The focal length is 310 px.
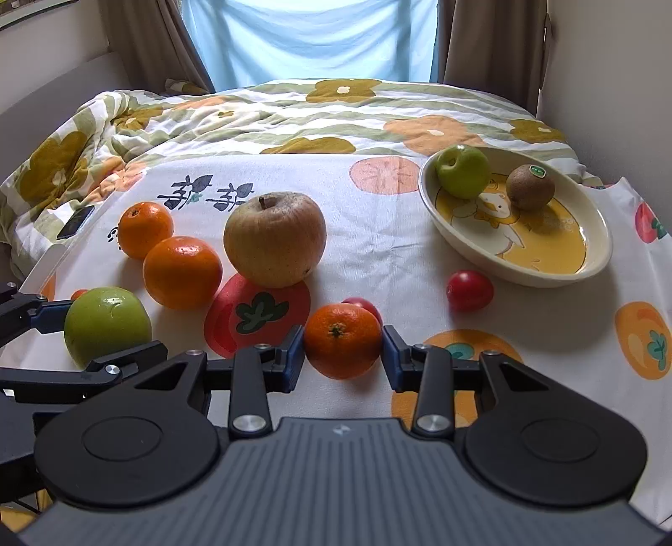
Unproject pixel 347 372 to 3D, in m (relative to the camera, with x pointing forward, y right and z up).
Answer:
(0.125, 0.003, -0.047)

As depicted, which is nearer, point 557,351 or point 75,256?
point 557,351

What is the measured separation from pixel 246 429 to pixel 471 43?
1.53 meters

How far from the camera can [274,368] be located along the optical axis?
0.315 ft

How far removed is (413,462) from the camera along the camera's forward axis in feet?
0.15

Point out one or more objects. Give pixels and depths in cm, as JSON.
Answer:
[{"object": "mandarin", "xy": [342, 339], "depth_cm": 12.3}, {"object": "fruit-print cloth", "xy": [378, 234], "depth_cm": 26.7}, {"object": "oval dish", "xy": [597, 234], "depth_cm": 22.6}, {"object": "russet apple", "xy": [275, 239], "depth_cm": 19.8}]

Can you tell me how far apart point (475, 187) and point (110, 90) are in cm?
170.1

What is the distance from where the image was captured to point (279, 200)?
0.695 ft

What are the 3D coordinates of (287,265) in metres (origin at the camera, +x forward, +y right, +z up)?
(0.205, -0.035, -0.003)

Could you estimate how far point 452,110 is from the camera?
36.34 inches

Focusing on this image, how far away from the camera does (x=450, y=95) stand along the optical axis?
1.00 meters

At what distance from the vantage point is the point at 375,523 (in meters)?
0.03

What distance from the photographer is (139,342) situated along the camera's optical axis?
0.441 feet

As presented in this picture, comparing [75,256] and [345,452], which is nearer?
[345,452]

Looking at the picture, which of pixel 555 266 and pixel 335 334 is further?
pixel 555 266

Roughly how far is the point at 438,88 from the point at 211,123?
85.6cm

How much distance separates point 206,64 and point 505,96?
156.1cm

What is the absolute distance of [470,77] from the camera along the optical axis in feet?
3.89
